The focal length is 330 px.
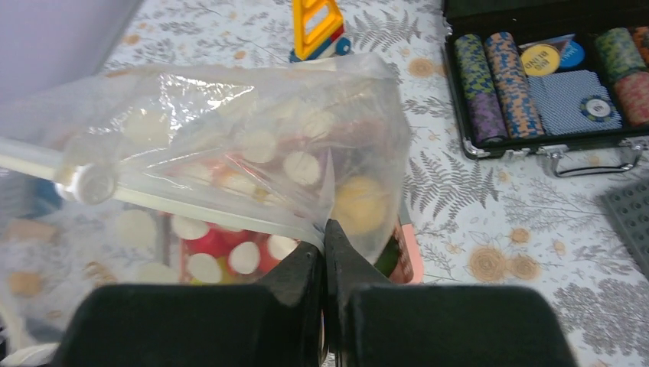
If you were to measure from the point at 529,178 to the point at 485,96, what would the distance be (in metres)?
0.123

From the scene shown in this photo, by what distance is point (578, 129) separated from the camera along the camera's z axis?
42.1cm

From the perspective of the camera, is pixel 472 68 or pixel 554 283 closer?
pixel 554 283

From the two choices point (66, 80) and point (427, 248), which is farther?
point (66, 80)

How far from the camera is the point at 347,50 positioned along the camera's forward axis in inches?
21.64

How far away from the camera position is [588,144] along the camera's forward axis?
0.410 meters

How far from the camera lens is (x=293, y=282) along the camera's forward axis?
7.9cm

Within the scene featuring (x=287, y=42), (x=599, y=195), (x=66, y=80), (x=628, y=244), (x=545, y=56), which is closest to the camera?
(x=628, y=244)

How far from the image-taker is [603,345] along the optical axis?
356 millimetres

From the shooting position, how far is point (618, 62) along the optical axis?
0.430 m

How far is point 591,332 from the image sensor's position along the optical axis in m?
0.361

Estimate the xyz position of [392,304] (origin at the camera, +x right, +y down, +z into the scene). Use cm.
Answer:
(0.6, 1.2, 3.3)

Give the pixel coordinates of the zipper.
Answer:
(197, 208)

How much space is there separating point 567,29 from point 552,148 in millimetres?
204

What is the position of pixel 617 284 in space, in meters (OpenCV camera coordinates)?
(0.331, 0.112, 0.374)

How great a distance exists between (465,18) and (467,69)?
92mm

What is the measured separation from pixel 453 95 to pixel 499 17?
0.434 feet

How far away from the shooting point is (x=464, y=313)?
0.032m
